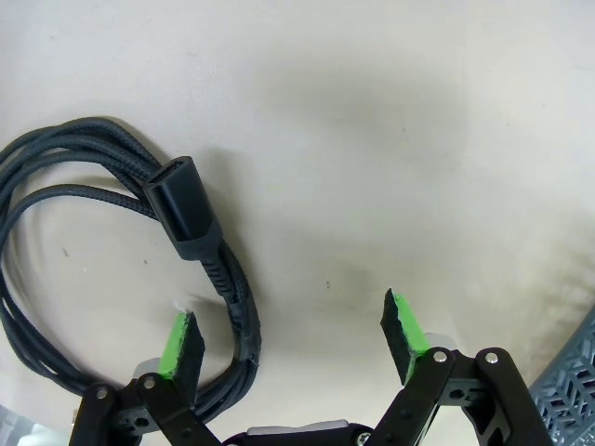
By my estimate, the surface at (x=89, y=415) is 7.4 centimeters from the camera.
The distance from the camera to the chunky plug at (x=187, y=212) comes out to 9.9 centimeters.
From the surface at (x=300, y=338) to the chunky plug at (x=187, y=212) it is 9.6 centimeters.
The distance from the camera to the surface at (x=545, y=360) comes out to 21.0 centimeters.
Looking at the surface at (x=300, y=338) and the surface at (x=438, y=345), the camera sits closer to the surface at (x=438, y=345).
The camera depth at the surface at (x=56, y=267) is 13.6 centimeters.
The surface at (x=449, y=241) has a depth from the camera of 14.8 centimeters.
